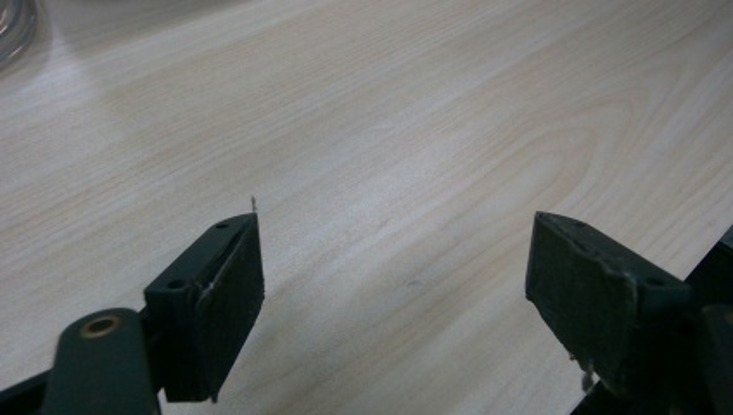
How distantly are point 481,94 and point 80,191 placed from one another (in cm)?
16.2

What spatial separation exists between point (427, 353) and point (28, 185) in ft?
0.47

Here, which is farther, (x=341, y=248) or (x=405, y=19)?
(x=405, y=19)

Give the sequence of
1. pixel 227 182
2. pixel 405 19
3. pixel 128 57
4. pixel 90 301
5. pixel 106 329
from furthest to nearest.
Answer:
pixel 405 19 → pixel 128 57 → pixel 227 182 → pixel 90 301 → pixel 106 329

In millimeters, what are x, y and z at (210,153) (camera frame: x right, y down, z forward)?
(-59, -21, 140)

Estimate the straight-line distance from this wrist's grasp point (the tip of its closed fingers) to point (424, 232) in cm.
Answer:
2.4

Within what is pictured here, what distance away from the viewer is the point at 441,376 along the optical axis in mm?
114

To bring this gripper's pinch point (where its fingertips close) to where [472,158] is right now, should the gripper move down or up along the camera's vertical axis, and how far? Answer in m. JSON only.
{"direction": "up", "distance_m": 0.028}

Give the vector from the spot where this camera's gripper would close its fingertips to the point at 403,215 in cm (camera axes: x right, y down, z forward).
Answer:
(0.4, -0.5, 2.4)

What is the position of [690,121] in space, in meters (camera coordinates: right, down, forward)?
(0.152, -0.040, 0.174)

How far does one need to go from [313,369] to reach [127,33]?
160 millimetres

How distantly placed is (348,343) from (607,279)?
0.07 m

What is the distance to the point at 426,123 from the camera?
0.16m

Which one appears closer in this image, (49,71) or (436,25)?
(49,71)

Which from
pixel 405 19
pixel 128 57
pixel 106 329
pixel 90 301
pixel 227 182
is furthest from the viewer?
pixel 405 19

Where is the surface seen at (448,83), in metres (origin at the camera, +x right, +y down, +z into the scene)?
(0.037, -0.056, 0.169)

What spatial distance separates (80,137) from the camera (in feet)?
0.45

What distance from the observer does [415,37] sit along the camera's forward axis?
0.18 meters

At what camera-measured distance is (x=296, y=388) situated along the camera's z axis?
109 mm

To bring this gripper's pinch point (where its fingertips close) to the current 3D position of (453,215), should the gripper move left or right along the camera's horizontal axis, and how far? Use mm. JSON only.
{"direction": "right", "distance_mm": 23}

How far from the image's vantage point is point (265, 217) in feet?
0.43

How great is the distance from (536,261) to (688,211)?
0.11m

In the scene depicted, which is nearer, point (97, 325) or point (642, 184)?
point (97, 325)

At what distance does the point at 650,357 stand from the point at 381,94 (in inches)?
5.13

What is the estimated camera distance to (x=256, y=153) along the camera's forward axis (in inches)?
5.60

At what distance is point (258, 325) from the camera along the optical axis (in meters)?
0.12

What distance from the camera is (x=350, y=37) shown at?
175 mm
